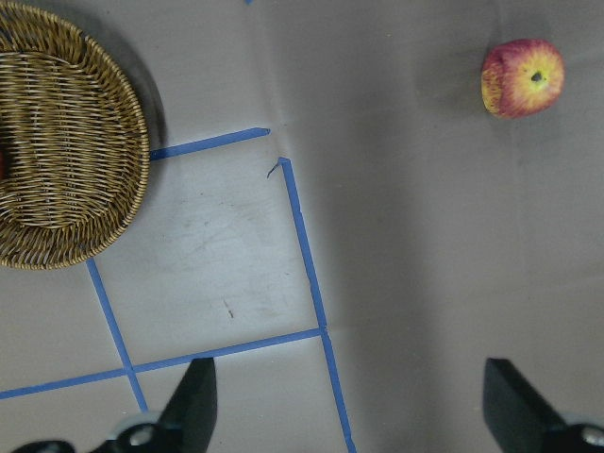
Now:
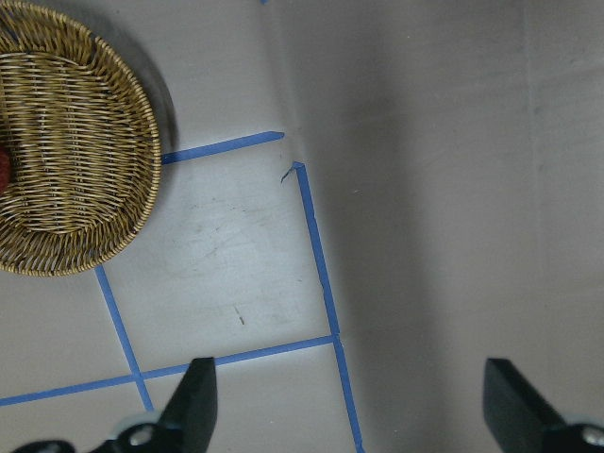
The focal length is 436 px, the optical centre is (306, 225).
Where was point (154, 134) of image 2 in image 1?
[142, 130]
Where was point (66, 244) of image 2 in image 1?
[58, 239]
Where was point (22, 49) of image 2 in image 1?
[15, 49]
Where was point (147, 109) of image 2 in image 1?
[135, 105]
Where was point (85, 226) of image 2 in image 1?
[77, 221]
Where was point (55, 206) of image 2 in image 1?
[47, 201]
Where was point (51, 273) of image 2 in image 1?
[43, 266]
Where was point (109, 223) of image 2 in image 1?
[99, 217]
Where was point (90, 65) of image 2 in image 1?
[81, 64]
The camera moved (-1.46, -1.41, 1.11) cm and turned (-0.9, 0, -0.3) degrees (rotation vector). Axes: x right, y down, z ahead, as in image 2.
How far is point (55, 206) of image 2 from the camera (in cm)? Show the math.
Match in image 1: (47, 201)
Lens distortion: small
With the camera's turn undone = (47, 201) rotated by (0.9, 0, 0.3) degrees = (47, 193)
Disparity in y = 193 - 206 = -13 px
Pixels from centre = 193 - 225 = -32 px
Depth = (focal length * move down - pixels from centre * move ahead) / disparity = (436 * (-1.41) - (-32) * 1.11) / (-13) = (-614.76 - (-35.52)) / (-13) = -579.24 / (-13) = 44.6 cm
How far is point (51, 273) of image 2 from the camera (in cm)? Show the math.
Match in image 1: (43, 266)
Lens distortion: small
With the camera's turn undone = (43, 266) rotated by (0.9, 0, 0.3) degrees = (43, 258)
Disparity in y = 258 - 273 = -15 px
Pixels from centre = 258 - 225 = 33 px
Depth = (focal length * move down - pixels from centre * move ahead) / disparity = (436 * (-1.41) - 33 * 1.11) / (-15) = (-614.76 - 36.63) / (-15) = -651.39 / (-15) = 43.4 cm
